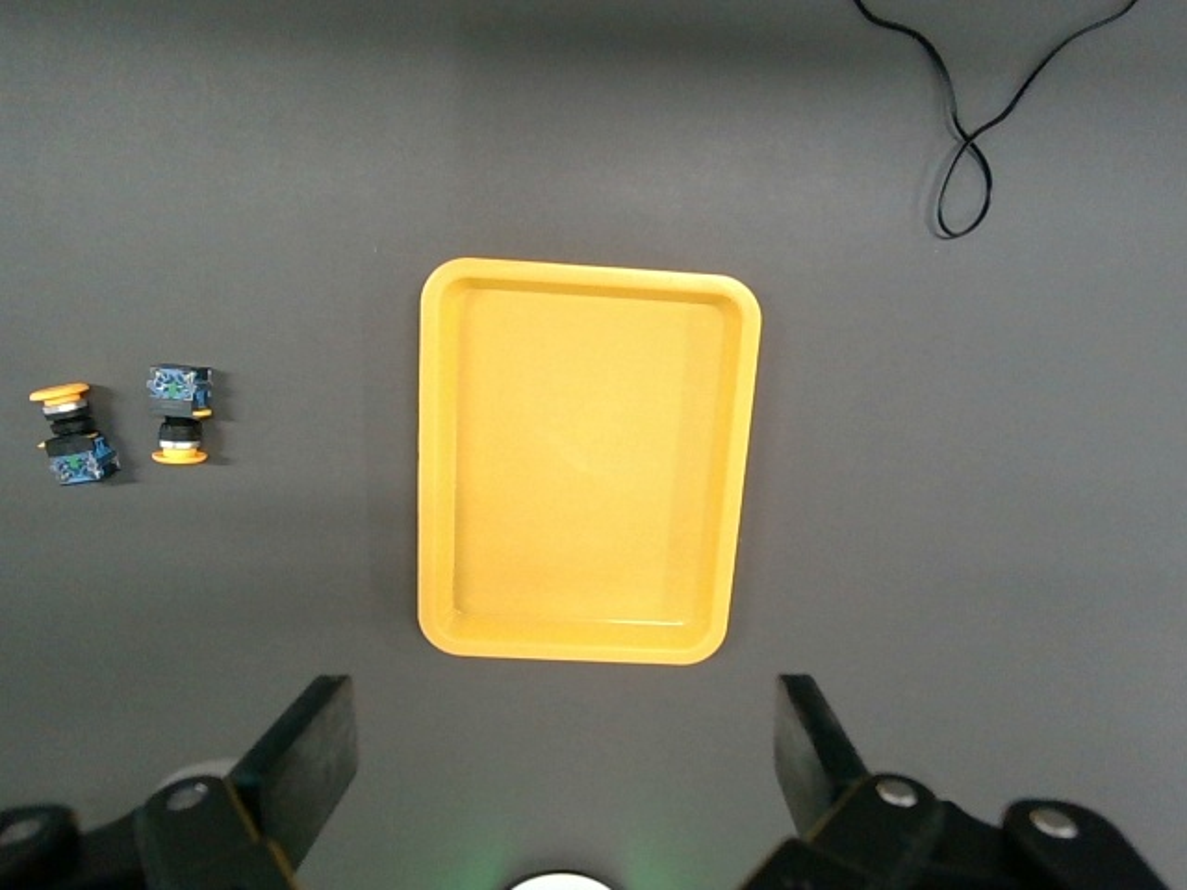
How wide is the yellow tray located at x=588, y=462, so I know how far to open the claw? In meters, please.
Looks like 0.267 m.

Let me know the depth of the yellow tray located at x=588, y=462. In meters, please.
The yellow tray located at x=588, y=462 sits about 0.610 m away.

